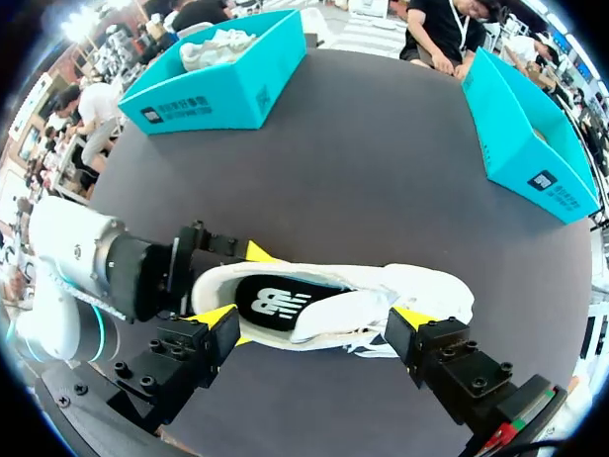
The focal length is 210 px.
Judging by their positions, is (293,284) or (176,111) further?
(176,111)

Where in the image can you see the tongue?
[345,308]

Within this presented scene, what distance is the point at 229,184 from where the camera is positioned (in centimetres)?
30.3

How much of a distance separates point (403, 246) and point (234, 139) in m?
0.32

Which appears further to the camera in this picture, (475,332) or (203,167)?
(203,167)

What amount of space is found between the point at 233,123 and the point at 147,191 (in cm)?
22.4

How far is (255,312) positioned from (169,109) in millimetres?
394

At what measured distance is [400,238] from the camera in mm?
248

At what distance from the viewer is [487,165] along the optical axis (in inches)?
9.72

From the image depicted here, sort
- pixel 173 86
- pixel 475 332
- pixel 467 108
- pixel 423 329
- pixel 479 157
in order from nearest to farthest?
pixel 423 329, pixel 475 332, pixel 173 86, pixel 479 157, pixel 467 108

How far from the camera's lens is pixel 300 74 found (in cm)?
36.3

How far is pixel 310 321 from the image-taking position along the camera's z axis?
5.15 inches

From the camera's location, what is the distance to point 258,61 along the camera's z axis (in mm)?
239

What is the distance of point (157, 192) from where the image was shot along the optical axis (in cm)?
32.7

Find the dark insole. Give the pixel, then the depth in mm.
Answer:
(274, 302), 208 mm

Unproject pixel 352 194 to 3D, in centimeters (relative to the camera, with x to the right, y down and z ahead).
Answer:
(6.4, -4.6, 27.3)

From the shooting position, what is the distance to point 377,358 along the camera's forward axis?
0.21m

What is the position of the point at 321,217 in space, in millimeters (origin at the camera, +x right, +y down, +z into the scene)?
(22, -15, 270)

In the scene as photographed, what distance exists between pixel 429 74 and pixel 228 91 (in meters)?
0.46
